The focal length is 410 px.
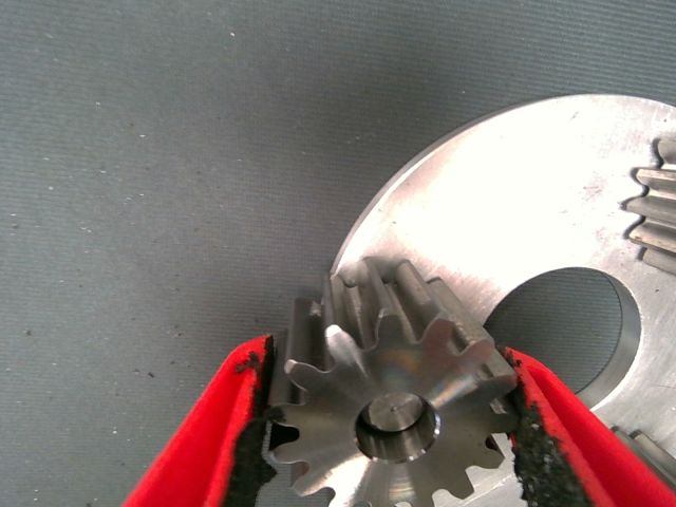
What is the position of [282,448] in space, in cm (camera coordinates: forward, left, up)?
(7.8, 1.2, -3.6)

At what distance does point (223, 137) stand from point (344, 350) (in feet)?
0.20

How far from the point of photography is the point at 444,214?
0.10 meters

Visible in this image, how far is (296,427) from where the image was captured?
0.253ft

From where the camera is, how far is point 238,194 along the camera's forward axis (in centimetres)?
10.3

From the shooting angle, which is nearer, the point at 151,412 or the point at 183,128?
the point at 183,128

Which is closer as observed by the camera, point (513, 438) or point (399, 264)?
point (513, 438)

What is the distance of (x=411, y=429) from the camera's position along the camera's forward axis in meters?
0.09

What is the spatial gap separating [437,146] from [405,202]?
0.02 meters

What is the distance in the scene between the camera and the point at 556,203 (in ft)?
0.35

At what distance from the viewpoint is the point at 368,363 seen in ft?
0.24

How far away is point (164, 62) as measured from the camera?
9.3 cm

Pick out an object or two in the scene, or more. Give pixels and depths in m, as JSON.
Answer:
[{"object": "larger gear", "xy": [396, 406], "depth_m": 0.083}]

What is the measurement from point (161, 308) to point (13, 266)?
37mm

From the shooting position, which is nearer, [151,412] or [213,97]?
[213,97]

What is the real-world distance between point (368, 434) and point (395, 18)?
0.304 ft

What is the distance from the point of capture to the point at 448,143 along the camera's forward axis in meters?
0.10

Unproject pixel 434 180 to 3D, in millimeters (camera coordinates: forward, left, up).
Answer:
(101, -22, 19)
